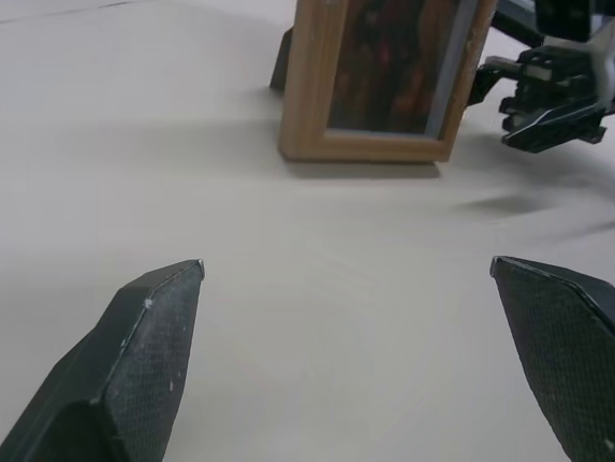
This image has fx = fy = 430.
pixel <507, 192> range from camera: 288 millimeters
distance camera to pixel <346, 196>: 239 millimeters
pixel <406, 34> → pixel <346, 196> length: 98 millimeters
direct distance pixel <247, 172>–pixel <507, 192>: 179 millimeters
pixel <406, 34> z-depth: 242 millimeters
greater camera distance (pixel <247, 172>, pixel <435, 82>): pixel <435, 82>
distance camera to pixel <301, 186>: 232 millimeters
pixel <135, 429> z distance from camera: 62 millimeters
